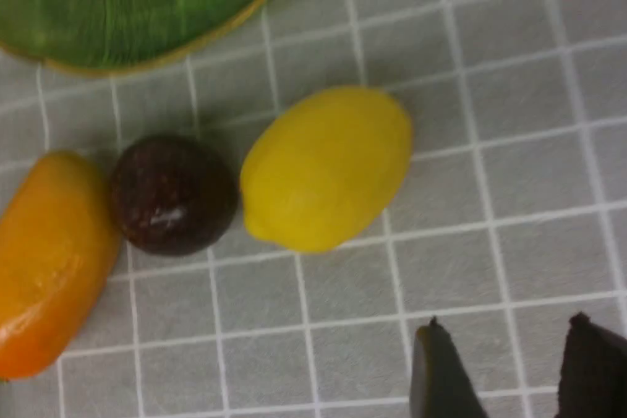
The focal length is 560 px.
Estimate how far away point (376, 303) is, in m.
0.277
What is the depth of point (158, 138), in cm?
27.1
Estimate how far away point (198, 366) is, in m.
0.297
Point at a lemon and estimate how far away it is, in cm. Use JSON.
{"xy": [326, 164], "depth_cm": 23.7}
